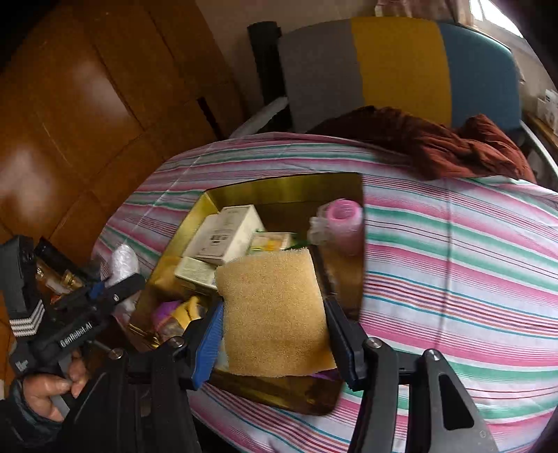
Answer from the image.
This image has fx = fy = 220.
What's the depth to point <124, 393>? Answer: That's 4.6 cm.
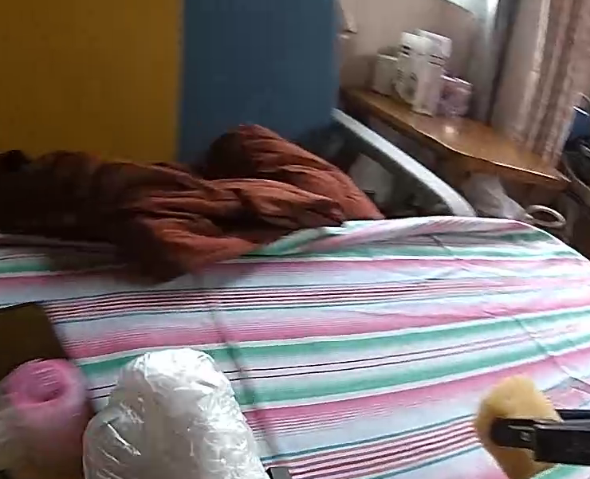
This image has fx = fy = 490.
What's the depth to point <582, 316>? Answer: That's 61.1 cm.
